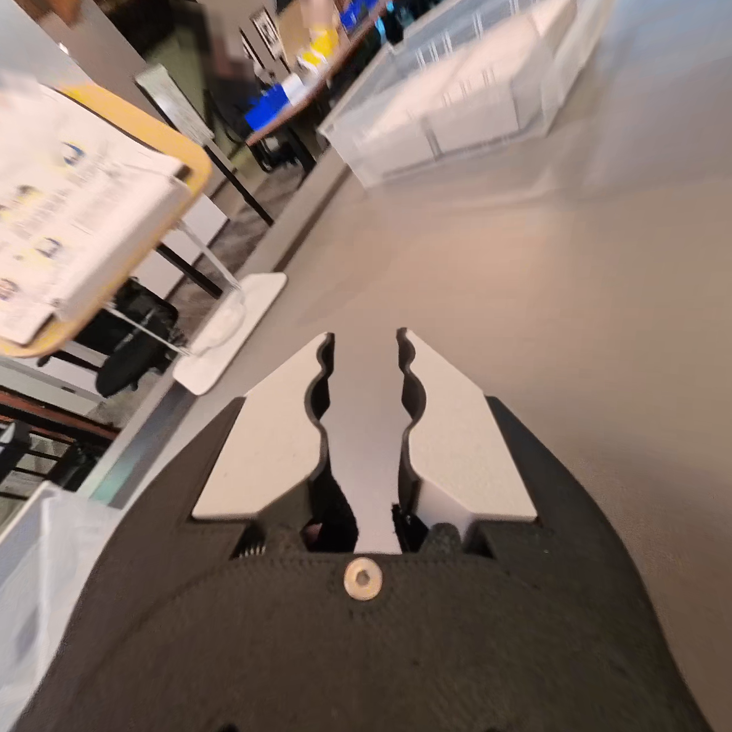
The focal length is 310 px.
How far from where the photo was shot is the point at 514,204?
28.9 centimetres

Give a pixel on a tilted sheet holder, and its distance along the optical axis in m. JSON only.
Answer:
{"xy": [79, 221], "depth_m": 0.367}

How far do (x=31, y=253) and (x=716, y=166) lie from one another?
0.633 metres

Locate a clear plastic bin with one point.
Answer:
[455,118]

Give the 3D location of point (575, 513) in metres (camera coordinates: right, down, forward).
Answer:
(0.043, 0.030, 0.062)

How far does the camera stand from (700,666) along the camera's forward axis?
0.360 ft

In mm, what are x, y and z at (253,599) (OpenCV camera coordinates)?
(-17, 36, 47)

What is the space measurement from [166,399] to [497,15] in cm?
70.1

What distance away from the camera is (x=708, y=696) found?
106 millimetres

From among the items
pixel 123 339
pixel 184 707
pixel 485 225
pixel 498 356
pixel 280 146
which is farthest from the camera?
pixel 280 146

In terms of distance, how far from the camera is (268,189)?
4.397 meters

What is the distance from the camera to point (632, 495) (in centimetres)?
14.2

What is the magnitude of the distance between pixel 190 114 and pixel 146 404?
1840mm

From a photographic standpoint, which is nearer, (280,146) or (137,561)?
(137,561)

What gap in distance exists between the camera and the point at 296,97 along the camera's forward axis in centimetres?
206.9

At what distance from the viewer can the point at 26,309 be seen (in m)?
0.337

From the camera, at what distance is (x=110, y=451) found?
504 mm

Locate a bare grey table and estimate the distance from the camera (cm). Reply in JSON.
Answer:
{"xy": [515, 317], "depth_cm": 22.6}

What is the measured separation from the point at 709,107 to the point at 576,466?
293 mm

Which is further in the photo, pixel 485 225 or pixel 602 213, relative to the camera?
pixel 485 225
